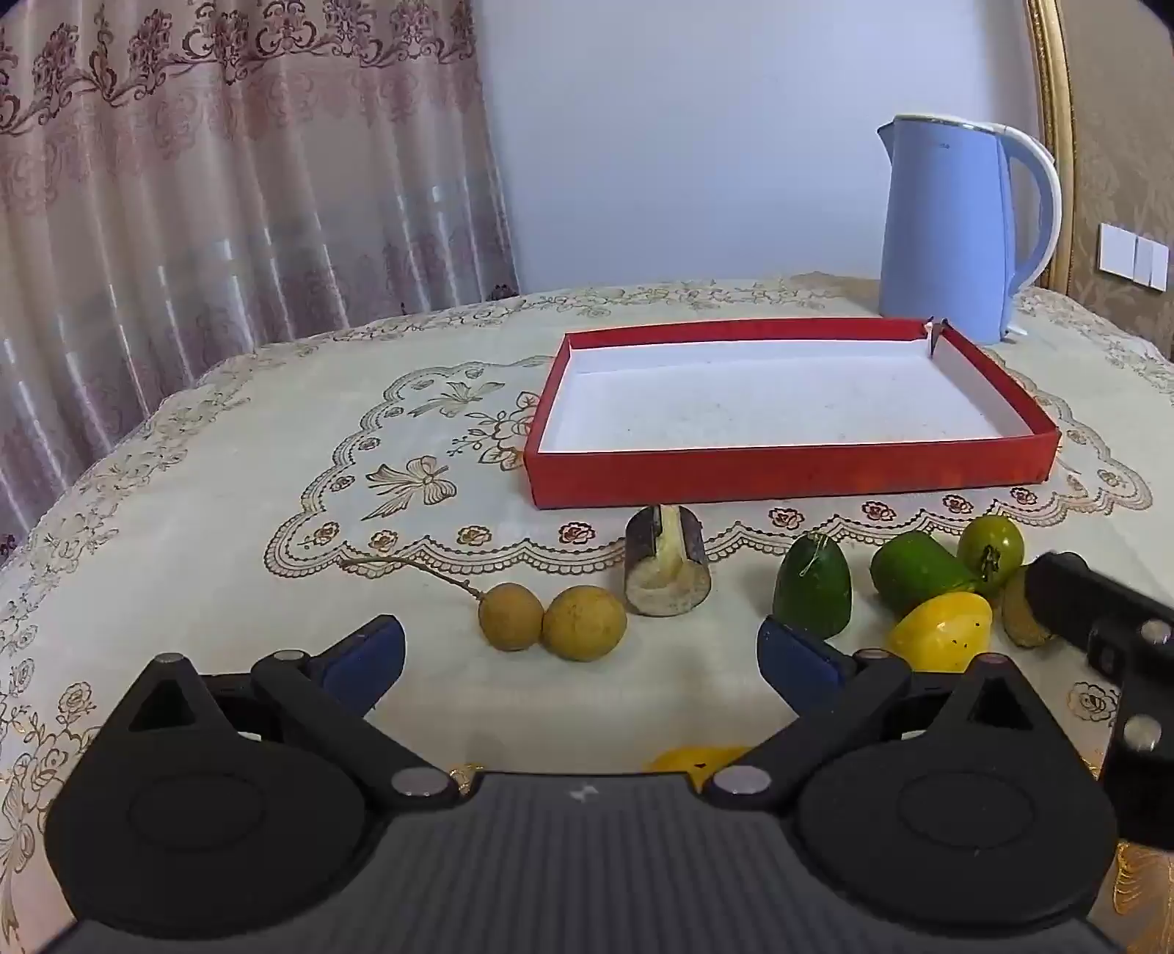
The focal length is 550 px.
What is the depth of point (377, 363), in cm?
53.4
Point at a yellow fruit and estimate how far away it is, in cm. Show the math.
Position in the image: (585, 621)
Endpoints: (566, 658), (601, 588)
Apparent span = √((601 − 566)² + (658 − 588)²) = 78 px
Actual span ≈ 3.0 cm
Depth = focal length × actual span / apparent span = 550 × 3.0 / 78 = 21.2 cm
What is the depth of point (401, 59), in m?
0.914
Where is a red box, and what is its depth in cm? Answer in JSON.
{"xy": [858, 349], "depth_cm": 39.9}
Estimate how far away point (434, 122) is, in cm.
105.8
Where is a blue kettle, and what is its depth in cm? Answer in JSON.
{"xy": [947, 263], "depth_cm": 41.5}
